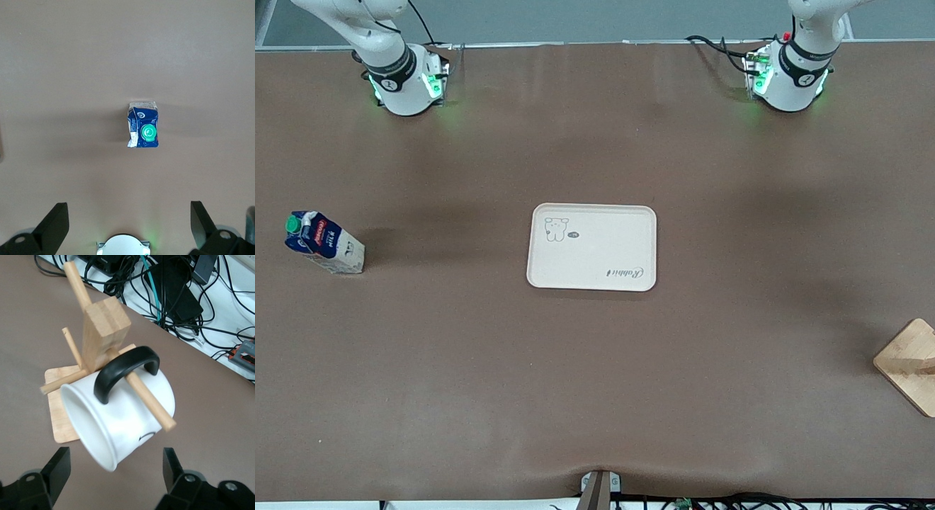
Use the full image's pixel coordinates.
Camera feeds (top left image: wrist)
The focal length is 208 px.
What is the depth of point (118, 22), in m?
0.560
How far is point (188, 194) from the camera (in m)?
0.690
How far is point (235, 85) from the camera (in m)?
0.604
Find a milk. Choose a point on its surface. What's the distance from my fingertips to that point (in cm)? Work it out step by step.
Where the fingertips would meet: pixel (129, 205), depth ≈ 16.4 cm
Milk: pixel (143, 132), depth ≈ 43.0 cm
Forward = object depth - fingertip depth = 43.0 - 16.4 = 26.6 cm
Right of the fingertips ≈ 1.1 cm
Down from the fingertips ≈ -5.3 cm
Distance = √(forward² + right² + down²) = √(26.6² + 1.1² + (-5.3)²) = 27.1 cm
